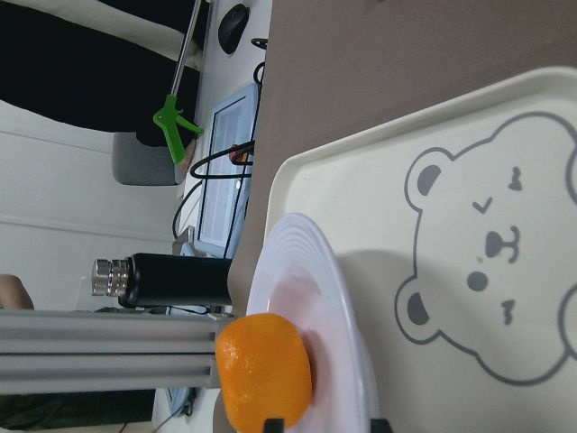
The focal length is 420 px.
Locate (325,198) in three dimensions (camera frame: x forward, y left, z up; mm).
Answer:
(312, -28, 12)

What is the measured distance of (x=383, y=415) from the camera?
0.751 feet

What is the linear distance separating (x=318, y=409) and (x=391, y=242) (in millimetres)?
102

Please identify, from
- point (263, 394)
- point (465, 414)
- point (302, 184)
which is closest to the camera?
point (465, 414)

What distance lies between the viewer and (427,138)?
0.764ft

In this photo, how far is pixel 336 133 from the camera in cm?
31.6

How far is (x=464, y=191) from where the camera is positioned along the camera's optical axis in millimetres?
206

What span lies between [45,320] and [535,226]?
14.52 inches

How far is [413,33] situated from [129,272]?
0.378 m

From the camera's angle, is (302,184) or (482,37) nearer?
(482,37)

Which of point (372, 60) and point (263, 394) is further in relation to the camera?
point (372, 60)

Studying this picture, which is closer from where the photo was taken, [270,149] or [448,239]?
[448,239]

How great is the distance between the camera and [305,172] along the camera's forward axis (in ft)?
1.137

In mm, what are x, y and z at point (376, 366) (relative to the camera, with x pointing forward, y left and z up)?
(241, -51, -88)

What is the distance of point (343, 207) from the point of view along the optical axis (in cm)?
29.1

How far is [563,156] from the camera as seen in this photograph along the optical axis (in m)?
0.165

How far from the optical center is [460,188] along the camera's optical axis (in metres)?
0.208

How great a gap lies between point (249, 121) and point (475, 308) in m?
0.514

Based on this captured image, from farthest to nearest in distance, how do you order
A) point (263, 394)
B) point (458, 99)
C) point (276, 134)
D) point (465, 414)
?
point (276, 134)
point (263, 394)
point (458, 99)
point (465, 414)

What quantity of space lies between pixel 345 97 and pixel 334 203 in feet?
0.266

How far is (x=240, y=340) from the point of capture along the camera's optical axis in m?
0.239

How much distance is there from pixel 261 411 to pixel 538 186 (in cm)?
17.9

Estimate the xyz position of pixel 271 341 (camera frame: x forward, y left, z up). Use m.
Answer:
(0.239, 0.010, -0.073)
